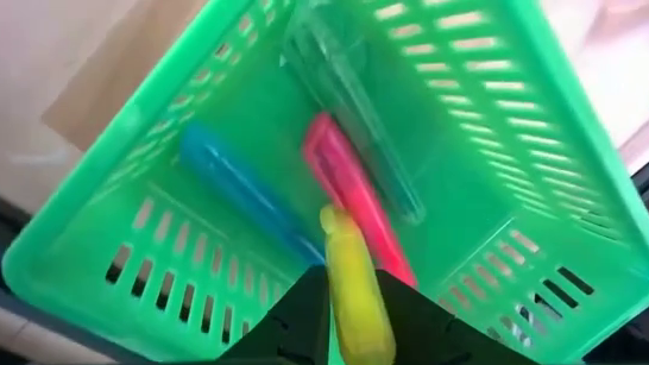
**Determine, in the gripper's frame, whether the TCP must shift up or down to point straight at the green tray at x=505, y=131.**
Up.

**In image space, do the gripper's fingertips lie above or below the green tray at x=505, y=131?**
Below.

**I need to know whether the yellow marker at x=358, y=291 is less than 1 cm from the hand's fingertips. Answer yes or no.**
No.

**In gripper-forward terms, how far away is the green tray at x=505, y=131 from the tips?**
0.020 m.

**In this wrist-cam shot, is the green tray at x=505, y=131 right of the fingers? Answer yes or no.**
Yes.

